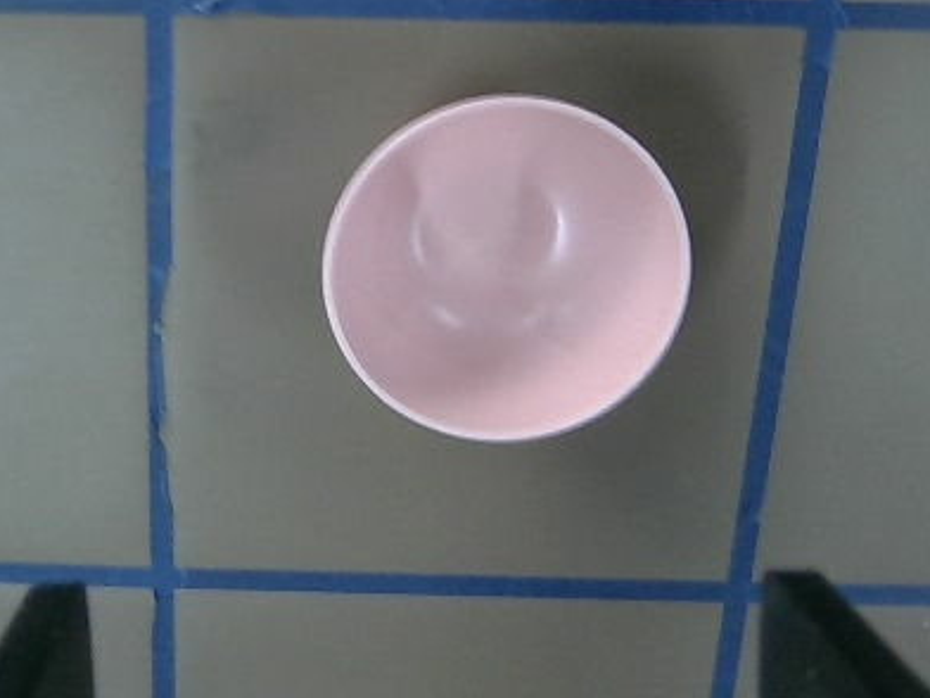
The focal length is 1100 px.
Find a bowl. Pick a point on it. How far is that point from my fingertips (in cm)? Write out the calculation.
Where the fingertips would meet: at (419, 604), depth ≈ 16.0 cm
Bowl: at (508, 245), depth ≈ 41.0 cm
Ahead = object depth - fingertip depth = 41.0 - 16.0 = 25.0 cm
Right of the fingertips ≈ 5.2 cm
Down from the fingertips ≈ -4.4 cm
Distance = √(ahead² + right² + down²) = √(25.0² + 5.2² + (-4.4)²) = 25.9 cm
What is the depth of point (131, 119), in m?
0.405
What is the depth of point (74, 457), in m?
0.443
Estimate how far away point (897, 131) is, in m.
0.402
